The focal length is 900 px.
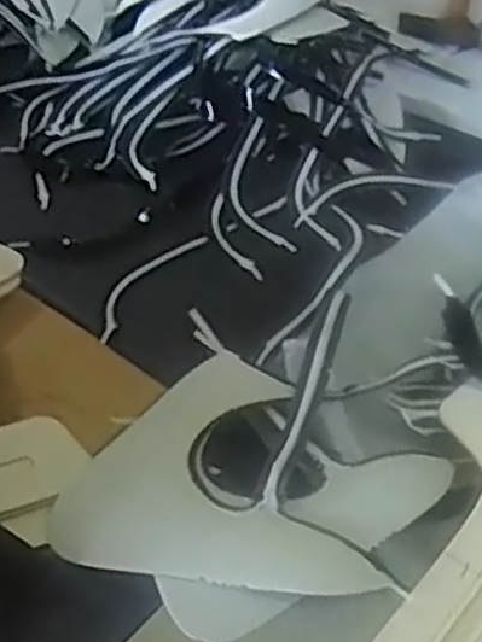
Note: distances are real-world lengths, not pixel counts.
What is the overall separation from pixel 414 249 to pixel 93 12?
1.594 ft

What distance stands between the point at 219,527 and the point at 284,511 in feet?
0.125

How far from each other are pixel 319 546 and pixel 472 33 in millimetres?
593

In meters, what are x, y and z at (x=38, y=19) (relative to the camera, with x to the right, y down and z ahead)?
(-0.211, -0.314, 0.951)

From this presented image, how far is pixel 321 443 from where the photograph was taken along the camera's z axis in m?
0.533

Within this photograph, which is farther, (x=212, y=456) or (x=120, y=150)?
(x=120, y=150)

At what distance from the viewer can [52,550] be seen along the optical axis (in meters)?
0.513

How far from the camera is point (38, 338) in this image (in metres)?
0.629

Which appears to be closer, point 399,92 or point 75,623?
point 75,623

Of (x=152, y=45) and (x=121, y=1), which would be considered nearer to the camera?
(x=152, y=45)

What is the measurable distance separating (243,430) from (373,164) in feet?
1.062

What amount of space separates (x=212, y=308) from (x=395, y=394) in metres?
0.162

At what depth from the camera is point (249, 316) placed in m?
0.661

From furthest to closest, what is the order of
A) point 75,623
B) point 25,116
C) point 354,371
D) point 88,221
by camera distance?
point 25,116
point 88,221
point 354,371
point 75,623

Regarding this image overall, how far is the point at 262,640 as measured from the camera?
0.452m

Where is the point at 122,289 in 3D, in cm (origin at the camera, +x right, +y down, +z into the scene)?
(-8.9, -2.4, 68.1)

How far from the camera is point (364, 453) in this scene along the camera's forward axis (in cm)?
53.5

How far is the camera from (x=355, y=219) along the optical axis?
0.730 metres

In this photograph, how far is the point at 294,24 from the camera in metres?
0.837

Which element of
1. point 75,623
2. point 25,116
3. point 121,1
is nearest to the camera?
point 75,623

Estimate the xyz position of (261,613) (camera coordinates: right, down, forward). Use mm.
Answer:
(11, 152, 462)

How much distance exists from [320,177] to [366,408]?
272mm

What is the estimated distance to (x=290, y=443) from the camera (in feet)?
1.756
